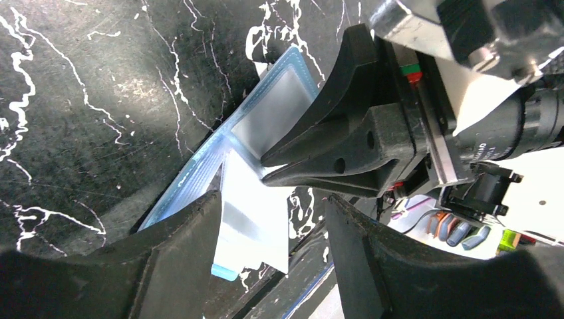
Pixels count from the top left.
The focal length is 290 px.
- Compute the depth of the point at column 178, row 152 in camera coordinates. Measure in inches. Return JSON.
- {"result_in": 6.6}
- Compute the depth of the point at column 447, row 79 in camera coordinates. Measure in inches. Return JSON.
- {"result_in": 4.0}
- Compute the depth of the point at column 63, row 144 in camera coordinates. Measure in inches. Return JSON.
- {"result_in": 5.0}
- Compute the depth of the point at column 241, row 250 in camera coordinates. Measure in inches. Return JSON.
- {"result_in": 8.3}
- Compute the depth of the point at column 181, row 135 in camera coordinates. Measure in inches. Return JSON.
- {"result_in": 6.5}
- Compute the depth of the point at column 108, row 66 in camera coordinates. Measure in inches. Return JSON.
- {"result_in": 5.1}
